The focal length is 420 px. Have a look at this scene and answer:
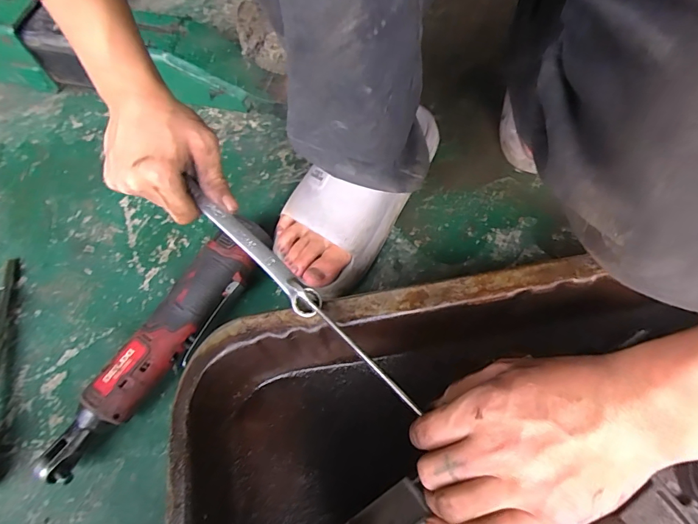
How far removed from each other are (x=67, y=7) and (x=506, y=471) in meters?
0.375

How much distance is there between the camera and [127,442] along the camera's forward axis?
0.390 metres

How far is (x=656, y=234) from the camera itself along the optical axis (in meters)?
0.146

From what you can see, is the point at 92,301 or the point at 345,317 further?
the point at 92,301

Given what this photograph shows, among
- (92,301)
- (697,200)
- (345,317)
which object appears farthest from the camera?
(92,301)

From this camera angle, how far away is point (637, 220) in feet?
0.484

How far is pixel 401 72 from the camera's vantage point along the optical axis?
0.858 feet

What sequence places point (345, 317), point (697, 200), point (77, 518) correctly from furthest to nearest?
1. point (77, 518)
2. point (345, 317)
3. point (697, 200)

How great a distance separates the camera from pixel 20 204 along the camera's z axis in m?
0.519

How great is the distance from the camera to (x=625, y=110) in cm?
15.1

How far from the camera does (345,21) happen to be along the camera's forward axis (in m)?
0.206

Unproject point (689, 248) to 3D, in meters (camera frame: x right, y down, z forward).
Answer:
(0.116, -0.005, 0.142)

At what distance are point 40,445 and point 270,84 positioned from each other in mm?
447

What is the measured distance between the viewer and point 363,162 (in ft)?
1.043

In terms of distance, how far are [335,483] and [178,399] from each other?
15.7cm

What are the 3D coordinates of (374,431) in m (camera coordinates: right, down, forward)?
(0.023, 0.156, 0.384)

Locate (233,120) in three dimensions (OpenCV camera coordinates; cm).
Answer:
(-15.5, -18.9, 56.2)

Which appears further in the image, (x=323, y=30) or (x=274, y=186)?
(x=274, y=186)

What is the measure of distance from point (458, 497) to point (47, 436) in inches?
15.77

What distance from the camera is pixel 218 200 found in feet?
1.099

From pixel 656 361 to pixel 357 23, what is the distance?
0.707 ft

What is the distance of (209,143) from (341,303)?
160mm

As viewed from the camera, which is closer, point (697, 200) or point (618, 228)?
point (697, 200)
